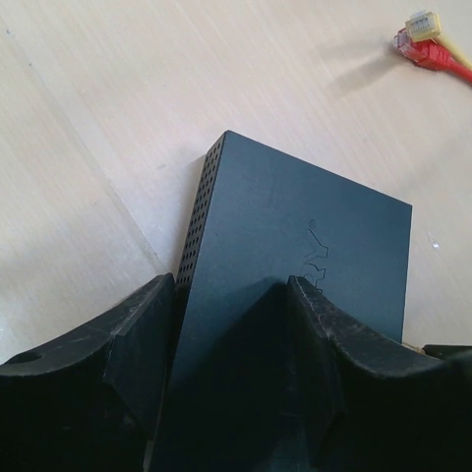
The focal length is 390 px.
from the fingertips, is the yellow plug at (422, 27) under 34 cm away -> Yes
